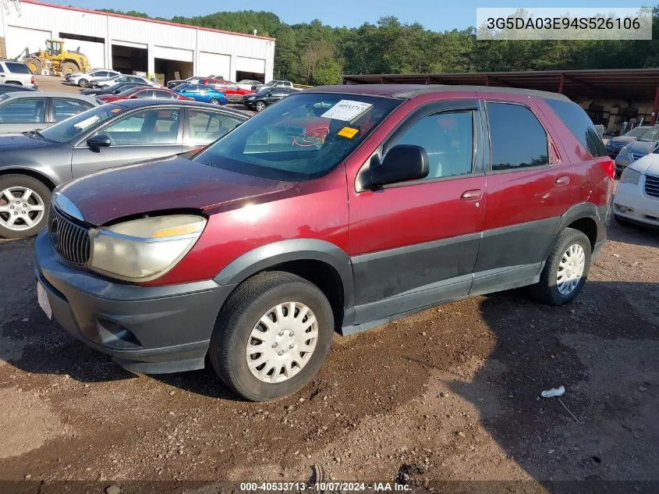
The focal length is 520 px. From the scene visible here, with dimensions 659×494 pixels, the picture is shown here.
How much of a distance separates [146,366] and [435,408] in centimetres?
172

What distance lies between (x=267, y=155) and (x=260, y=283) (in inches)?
42.2

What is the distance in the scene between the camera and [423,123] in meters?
3.53

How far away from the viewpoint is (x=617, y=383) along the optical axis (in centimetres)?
366

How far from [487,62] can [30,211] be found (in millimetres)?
65103

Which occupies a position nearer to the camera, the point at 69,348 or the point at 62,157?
the point at 69,348

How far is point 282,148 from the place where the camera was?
3576 mm

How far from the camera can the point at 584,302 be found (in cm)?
506

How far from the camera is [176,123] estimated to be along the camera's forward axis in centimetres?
652

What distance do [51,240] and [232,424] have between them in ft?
5.08

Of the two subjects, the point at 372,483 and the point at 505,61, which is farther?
the point at 505,61

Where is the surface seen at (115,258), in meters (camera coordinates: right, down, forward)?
(-1.08, 0.06, 2.63)

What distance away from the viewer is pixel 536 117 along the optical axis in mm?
4277

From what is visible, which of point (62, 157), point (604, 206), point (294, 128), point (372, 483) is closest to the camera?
point (372, 483)

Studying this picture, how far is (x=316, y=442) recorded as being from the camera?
112 inches

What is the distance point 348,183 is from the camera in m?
3.10

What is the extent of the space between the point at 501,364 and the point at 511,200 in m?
1.21

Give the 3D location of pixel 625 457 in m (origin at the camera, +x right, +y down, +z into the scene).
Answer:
(1.64, 1.17, 2.89)

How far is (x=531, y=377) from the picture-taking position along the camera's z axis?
3652 millimetres

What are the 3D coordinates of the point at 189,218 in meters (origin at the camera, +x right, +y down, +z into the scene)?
(-0.72, -0.14, 2.69)

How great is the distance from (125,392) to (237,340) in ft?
2.90

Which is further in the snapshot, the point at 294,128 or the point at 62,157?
the point at 62,157

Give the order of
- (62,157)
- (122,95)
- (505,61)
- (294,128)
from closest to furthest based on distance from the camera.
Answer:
(294,128) → (62,157) → (122,95) → (505,61)
